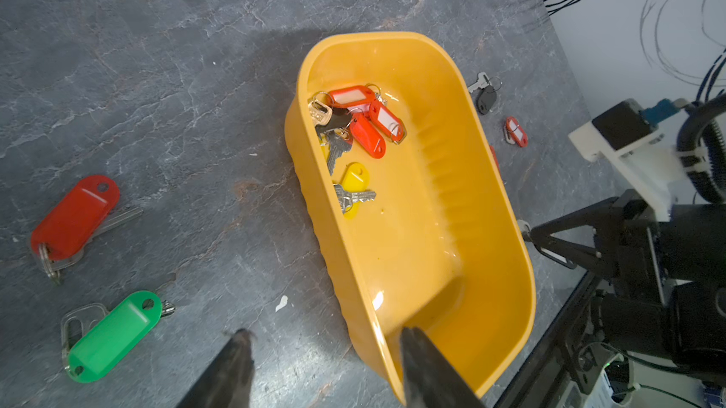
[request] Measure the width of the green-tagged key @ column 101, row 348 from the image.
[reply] The width of the green-tagged key @ column 101, row 348 is 2.2 centimetres.
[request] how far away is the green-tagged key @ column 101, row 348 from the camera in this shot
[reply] From the viewpoint of this photo, the green-tagged key @ column 101, row 348 is 15.3 centimetres away.
